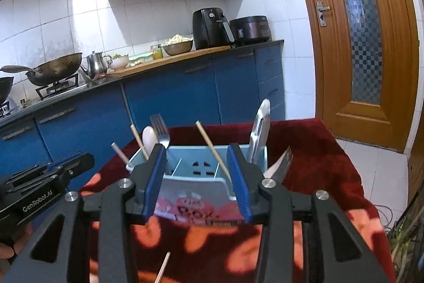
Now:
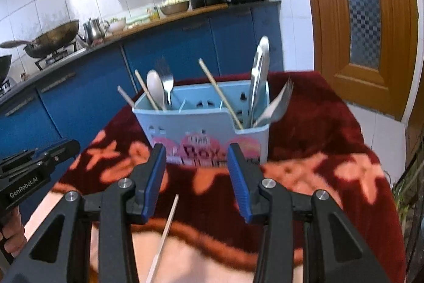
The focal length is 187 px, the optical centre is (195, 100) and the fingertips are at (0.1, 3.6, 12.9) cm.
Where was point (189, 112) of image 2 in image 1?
[183, 178]
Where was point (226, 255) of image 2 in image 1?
out of view
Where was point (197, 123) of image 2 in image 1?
[191, 188]
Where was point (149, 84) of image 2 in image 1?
[145, 139]
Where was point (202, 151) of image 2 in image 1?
[196, 212]
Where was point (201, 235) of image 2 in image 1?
out of view
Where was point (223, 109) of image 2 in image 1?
[217, 179]
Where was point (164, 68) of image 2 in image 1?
[161, 127]
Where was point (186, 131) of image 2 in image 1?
[179, 193]
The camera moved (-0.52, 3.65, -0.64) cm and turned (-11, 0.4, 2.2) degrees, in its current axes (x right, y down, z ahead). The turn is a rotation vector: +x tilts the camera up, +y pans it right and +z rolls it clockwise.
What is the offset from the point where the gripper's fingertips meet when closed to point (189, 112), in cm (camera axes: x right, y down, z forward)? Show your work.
In image 1: (183, 178)
Lens distortion: too large to triangulate
Estimated depth ≈ 22.6 cm
Right of the camera = (x - centre x) * depth / focal length = (189 - 195) * 22.6 / 187 = -0.7 cm
Down from the camera = (y - centre y) * depth / focal length = (112 - 100) * 22.6 / 187 = 1.5 cm
Offset = (right, down, depth) - fingertips = (-0.7, 1.5, 22.6) - (0.1, 3.6, 12.9) = (-0.8, -2.1, 9.7) cm
Would the fingertips close on that exact spot? no
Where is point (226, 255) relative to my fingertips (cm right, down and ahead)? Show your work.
In image 1: out of view, so can't triangulate
Estimated depth ≈ 14.4 cm
Right of the camera ≈ 3.2 cm
Down from the camera ≈ 16.2 cm
Offset = (right, down, depth) - fingertips = (3.2, 16.2, 14.4) - (0.1, 3.6, 12.9) = (3.1, 12.6, 1.5) cm
Would the fingertips close on that exact spot? no
